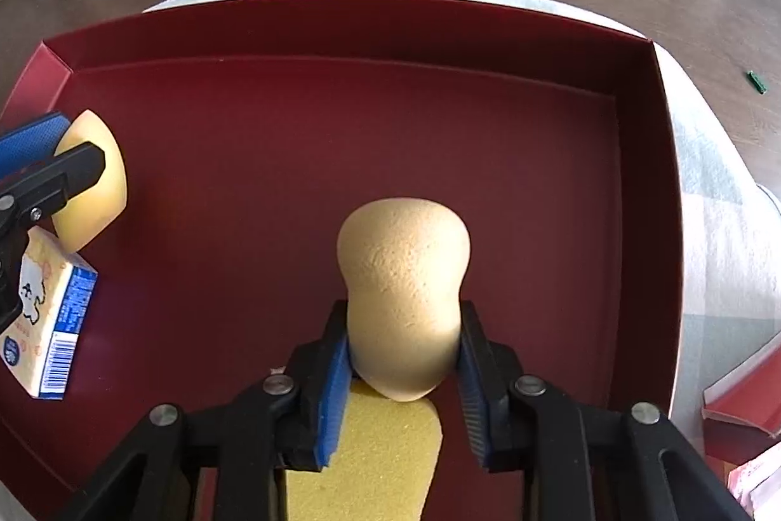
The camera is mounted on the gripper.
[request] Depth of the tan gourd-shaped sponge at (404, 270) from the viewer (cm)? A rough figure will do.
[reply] 10 cm.
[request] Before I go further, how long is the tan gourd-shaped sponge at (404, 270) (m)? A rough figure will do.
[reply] 0.06 m.
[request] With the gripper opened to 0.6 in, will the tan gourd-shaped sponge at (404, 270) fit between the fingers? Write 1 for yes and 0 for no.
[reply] 0
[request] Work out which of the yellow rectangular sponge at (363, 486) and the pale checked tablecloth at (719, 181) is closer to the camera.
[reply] The yellow rectangular sponge.
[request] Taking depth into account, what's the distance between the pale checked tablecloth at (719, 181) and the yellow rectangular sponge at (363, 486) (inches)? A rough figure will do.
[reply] 8 in.
